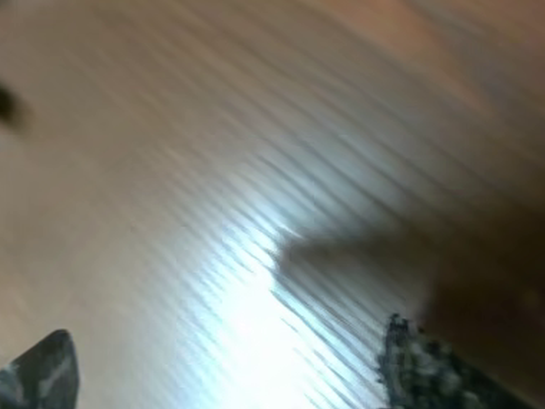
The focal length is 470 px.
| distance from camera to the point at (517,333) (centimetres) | 9.7 |
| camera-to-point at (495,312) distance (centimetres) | 9.8 |
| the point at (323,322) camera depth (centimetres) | 11.6 |
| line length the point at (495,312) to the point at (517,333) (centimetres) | 0.5 |
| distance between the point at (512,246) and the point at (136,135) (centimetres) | 10.2 |
